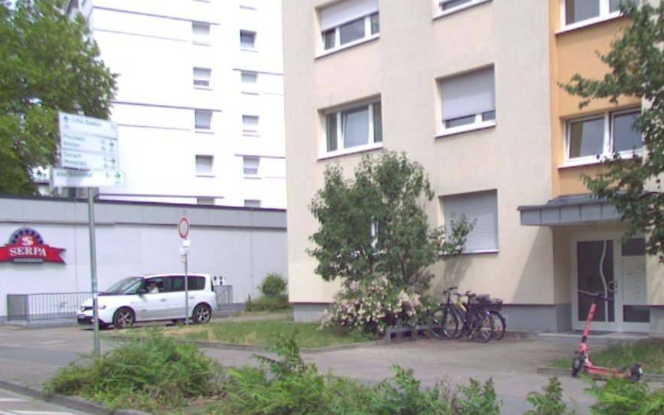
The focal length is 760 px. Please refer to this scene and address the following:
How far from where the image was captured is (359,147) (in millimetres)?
20910

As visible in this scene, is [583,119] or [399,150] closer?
[583,119]

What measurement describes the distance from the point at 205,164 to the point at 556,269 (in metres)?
37.1

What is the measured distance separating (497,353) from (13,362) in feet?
34.5

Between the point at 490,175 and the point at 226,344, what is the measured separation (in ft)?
22.9

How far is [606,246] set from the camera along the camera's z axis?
617 inches

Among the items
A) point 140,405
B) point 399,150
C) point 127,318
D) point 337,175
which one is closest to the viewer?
point 140,405

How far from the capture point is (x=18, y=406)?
1100 centimetres

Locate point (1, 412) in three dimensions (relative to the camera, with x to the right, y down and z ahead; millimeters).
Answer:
(-4531, 2734, 10370)

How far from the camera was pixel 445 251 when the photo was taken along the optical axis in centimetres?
1702

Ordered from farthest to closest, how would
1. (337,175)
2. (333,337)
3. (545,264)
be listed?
(337,175)
(333,337)
(545,264)

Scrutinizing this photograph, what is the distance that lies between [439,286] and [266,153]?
35.1m

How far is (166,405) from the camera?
9.16 meters

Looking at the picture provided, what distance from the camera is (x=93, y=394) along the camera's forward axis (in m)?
10.2

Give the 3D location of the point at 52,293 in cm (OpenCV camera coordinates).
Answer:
(-1010, 302, 2767)

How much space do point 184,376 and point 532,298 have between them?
8.84 meters

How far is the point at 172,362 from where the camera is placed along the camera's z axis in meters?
10.2

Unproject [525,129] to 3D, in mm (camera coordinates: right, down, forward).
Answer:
(4173, -1622, 16358)

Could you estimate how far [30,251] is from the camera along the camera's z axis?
27.2m

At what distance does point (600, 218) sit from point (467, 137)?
447 centimetres

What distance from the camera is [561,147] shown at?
53.1ft

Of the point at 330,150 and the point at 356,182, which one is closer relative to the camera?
the point at 356,182

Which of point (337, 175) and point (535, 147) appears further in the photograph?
point (337, 175)
